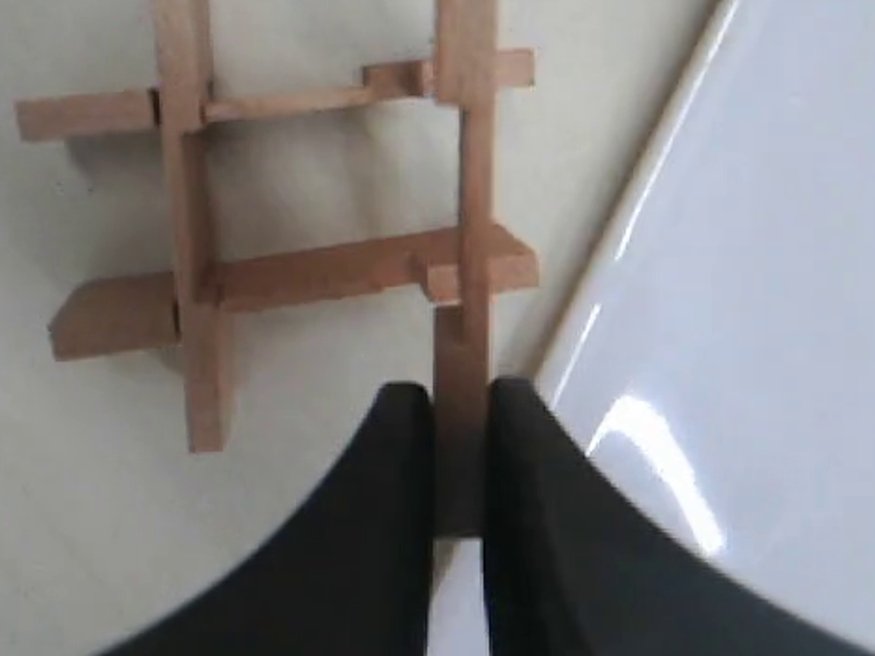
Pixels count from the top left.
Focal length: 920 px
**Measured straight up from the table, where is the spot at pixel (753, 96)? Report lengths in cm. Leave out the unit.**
0.0

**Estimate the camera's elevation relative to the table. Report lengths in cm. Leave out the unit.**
16.2

